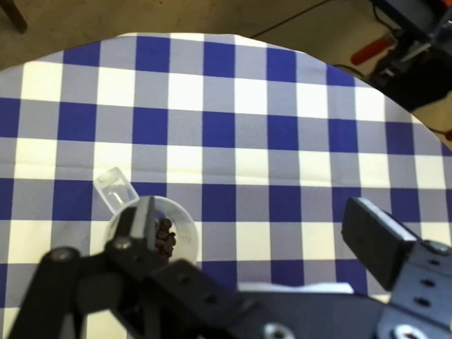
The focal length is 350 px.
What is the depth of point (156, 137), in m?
0.401
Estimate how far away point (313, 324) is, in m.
0.084
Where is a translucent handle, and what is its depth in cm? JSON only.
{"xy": [112, 185], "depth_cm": 38.7}
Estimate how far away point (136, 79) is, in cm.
40.6
